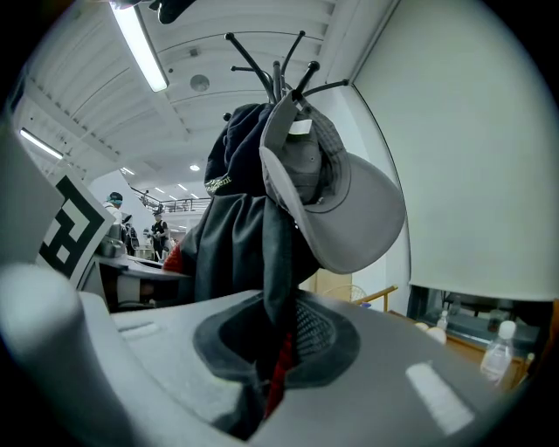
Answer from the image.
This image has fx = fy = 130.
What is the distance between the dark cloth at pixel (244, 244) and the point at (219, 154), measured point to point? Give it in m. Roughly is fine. 0.22 metres
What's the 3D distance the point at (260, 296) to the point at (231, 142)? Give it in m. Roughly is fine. 0.22 metres
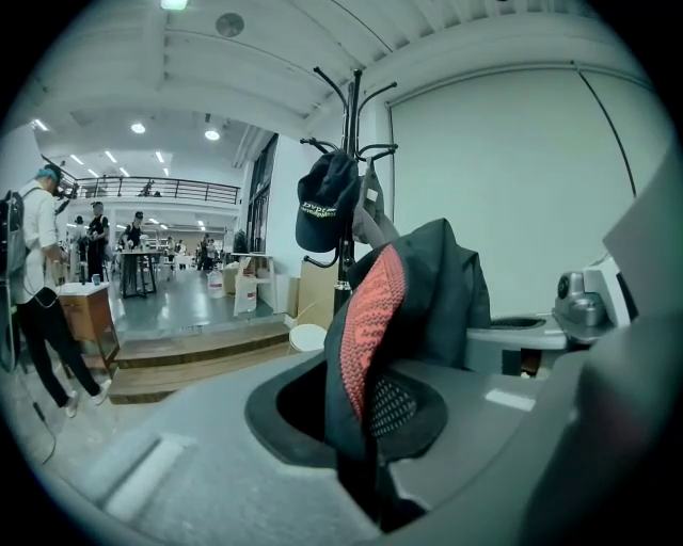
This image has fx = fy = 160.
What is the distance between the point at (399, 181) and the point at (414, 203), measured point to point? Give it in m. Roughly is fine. 0.24 metres
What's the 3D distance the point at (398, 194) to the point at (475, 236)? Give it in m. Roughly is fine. 0.65 metres
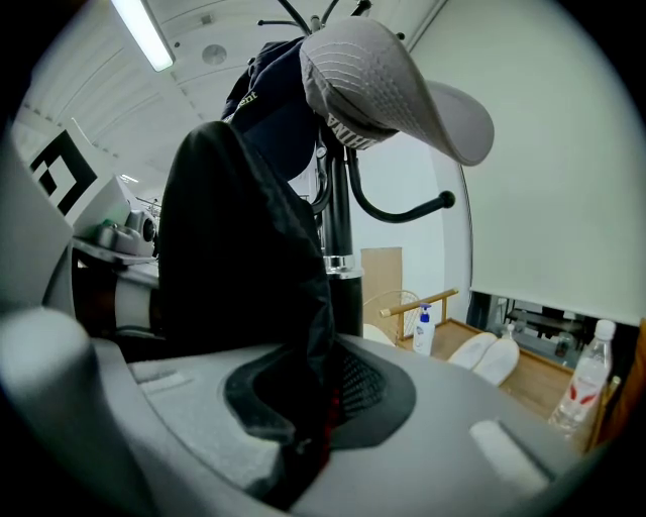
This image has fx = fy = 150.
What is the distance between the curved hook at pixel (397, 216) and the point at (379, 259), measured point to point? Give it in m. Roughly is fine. 1.15 metres
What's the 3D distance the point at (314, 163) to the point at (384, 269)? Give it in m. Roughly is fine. 1.13 metres
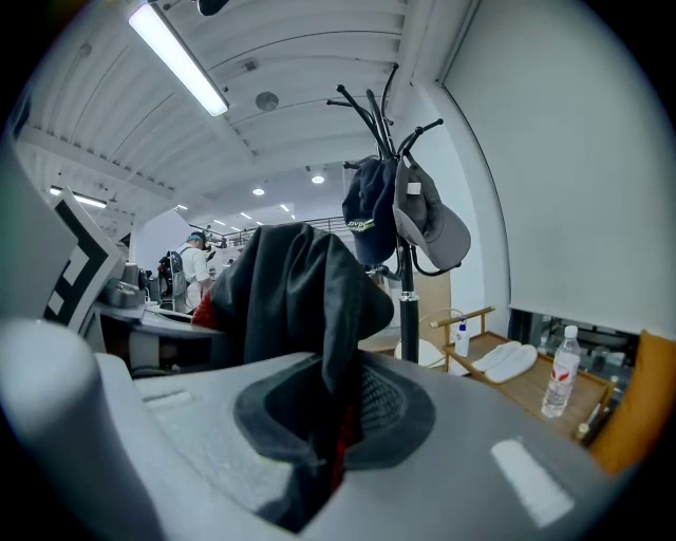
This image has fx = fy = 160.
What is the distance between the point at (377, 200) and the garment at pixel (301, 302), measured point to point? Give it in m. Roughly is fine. 0.34 metres
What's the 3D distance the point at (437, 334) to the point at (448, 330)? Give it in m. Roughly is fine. 0.64 metres
